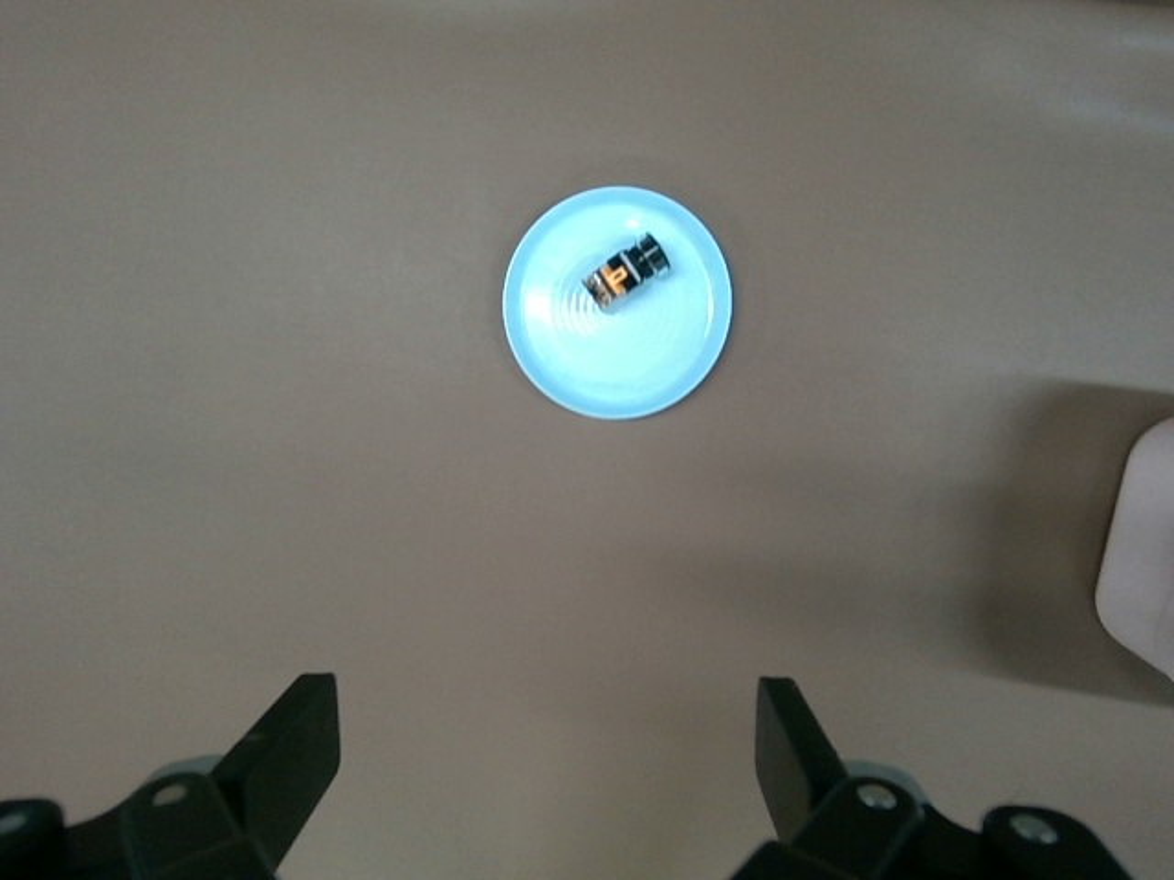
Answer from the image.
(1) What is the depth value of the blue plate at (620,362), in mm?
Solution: 596
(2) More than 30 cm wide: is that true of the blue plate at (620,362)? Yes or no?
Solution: No
